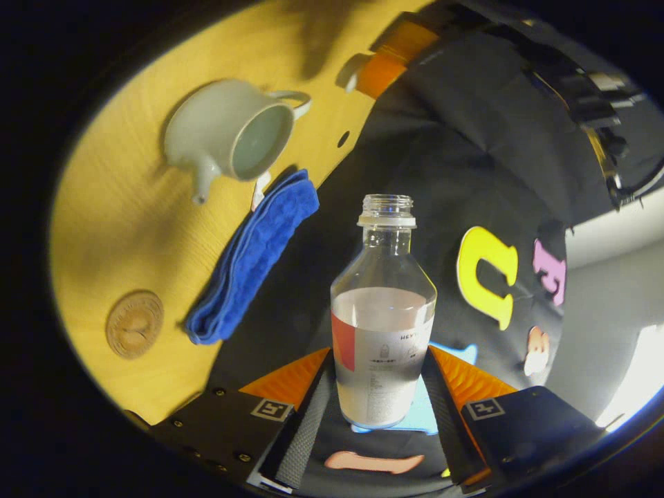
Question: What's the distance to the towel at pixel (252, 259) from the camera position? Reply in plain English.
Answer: Roughly 12.0 in from the viewpoint.

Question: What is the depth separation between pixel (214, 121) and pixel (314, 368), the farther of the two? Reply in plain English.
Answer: About 1.1 in.

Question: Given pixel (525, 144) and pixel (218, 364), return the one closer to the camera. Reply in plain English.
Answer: It's pixel (218, 364).

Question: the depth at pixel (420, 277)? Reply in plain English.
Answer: I'd say 3.9 in.

